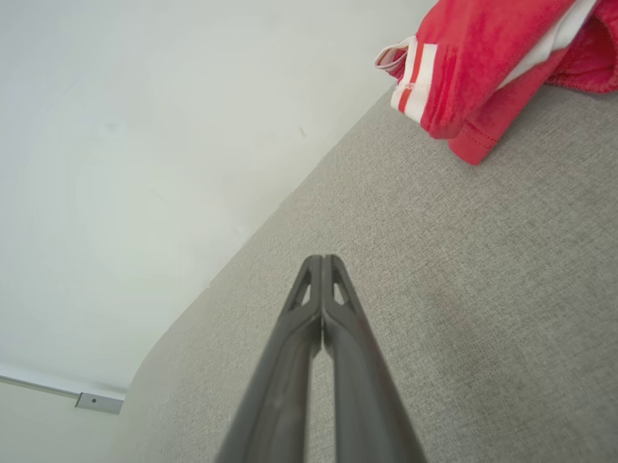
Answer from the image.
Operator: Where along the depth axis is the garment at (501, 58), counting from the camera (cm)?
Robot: 12.7 centimeters
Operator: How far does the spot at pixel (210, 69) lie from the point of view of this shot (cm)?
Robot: 46.4 centimeters
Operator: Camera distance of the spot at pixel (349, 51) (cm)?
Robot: 45.6 centimeters
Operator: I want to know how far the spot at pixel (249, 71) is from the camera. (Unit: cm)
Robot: 46.9 centimeters
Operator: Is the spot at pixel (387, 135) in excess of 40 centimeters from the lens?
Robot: No
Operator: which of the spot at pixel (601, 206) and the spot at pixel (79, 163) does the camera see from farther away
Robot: The spot at pixel (79, 163)
